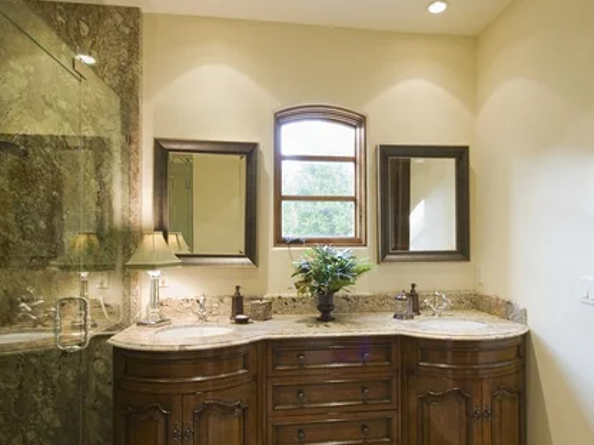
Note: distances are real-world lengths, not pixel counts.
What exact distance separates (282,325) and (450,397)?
0.94 metres

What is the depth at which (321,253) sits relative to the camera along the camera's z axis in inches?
94.0

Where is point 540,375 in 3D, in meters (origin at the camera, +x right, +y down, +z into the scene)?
(1.27, 0.80, 2.03)

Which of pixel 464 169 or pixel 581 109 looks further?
pixel 464 169

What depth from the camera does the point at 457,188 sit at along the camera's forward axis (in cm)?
270

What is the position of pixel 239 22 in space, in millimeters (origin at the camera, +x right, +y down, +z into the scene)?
(-352, -1246, 2638)

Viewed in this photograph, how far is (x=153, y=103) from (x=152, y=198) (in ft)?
1.90

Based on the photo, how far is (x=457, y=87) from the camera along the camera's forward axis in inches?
108

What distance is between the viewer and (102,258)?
2.27 metres

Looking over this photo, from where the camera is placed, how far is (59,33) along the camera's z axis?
8.00 ft

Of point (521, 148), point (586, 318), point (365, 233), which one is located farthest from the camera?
point (365, 233)

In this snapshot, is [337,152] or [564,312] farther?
[337,152]

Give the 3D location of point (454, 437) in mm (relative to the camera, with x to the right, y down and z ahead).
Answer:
(792, 1080, 1958)

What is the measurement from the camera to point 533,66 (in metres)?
2.18

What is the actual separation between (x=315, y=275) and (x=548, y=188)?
1.31m

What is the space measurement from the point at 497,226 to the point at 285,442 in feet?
5.76

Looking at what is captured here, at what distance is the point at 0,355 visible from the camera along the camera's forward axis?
1.79 m

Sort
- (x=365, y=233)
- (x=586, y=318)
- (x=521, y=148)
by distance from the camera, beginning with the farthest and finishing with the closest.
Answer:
(x=365, y=233) → (x=521, y=148) → (x=586, y=318)

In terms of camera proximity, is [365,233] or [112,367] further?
[365,233]

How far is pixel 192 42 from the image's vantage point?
8.54 feet

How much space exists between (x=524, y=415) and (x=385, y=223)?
4.38 ft

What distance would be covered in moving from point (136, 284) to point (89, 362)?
513 millimetres

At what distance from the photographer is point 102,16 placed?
252 centimetres
